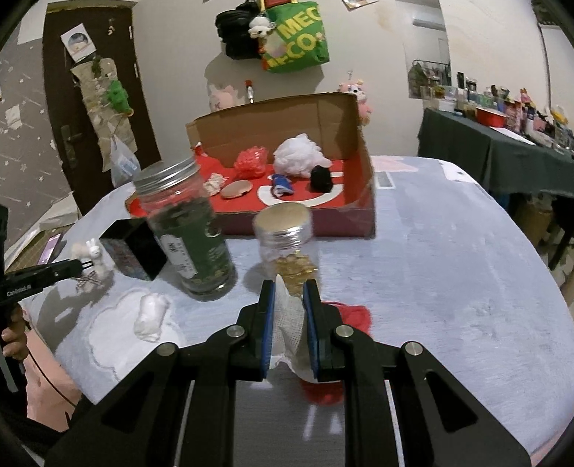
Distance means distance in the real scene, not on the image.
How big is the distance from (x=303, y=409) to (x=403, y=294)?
0.395 feet

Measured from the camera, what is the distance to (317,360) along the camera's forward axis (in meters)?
0.068

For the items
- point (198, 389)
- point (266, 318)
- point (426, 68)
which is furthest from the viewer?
point (426, 68)

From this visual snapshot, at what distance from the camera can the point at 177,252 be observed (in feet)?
0.543

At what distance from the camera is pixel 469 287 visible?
15.3 centimetres

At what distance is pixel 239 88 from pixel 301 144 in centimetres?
109.5

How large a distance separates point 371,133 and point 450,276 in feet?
3.975

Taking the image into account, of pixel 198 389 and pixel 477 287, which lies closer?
pixel 198 389

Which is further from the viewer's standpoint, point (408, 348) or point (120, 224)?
point (120, 224)

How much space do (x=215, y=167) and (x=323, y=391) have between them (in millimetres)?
477

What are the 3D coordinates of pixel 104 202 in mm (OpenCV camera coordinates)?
(-541, -87, 507)

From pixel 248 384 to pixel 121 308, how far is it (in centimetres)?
17.7

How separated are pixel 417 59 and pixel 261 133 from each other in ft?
3.713

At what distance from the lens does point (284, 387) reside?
12.6 centimetres

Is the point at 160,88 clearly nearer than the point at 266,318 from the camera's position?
No

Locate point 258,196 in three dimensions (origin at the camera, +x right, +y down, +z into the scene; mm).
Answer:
(-44, -57, 344)

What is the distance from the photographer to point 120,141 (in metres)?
0.995

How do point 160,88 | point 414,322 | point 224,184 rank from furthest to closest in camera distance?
point 160,88, point 224,184, point 414,322

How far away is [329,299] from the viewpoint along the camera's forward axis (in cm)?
18.2

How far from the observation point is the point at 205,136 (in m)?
0.464

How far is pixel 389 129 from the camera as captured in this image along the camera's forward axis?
1.113m

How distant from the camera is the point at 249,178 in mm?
417

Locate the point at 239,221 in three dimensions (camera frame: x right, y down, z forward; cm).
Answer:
(-5.2, -1.3, 24.8)
